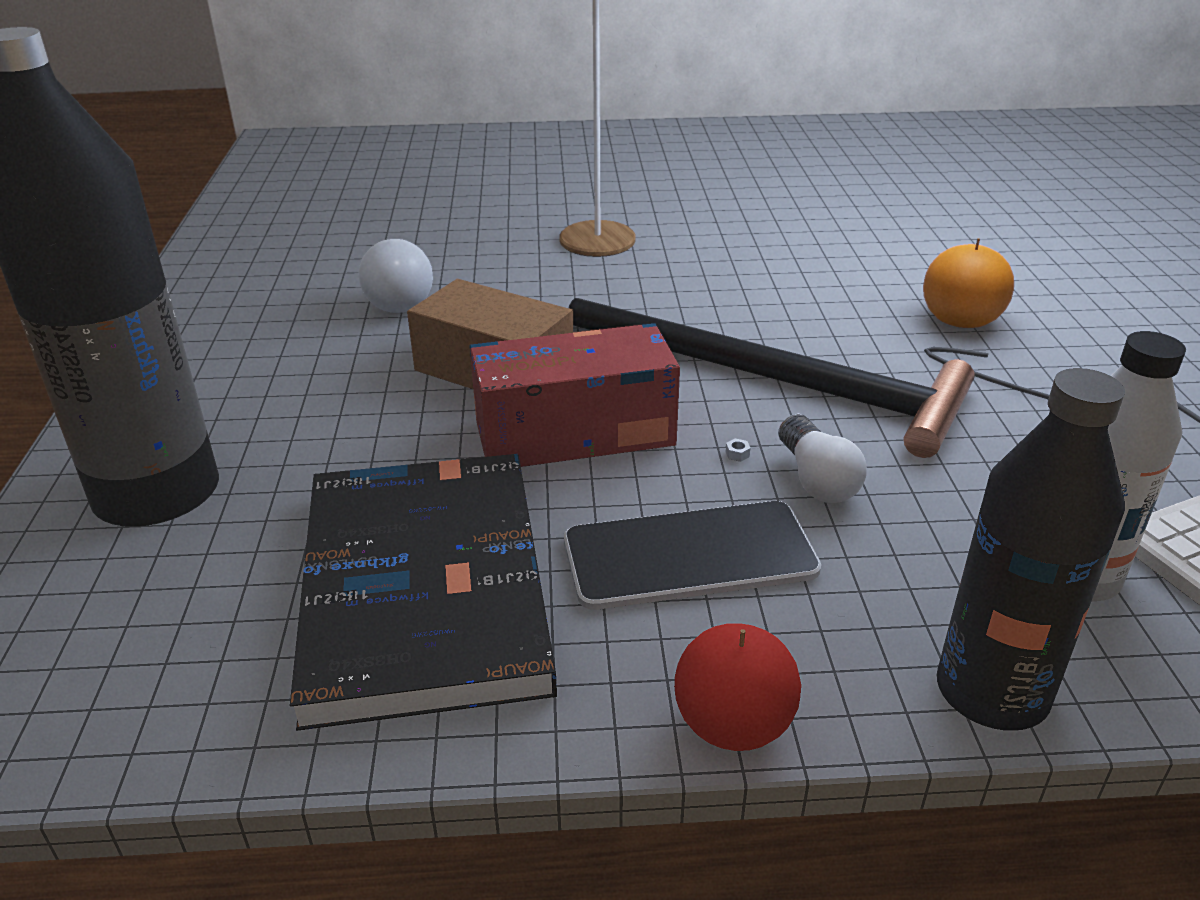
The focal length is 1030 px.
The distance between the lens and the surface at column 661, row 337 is 30.5 inches.
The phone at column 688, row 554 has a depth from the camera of 26.3 inches.
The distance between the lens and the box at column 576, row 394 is 28.9 inches.
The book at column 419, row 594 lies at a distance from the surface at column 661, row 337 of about 10.9 inches.
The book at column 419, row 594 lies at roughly 24.4 inches from the camera.
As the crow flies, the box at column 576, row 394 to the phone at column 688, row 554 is 5.7 inches.
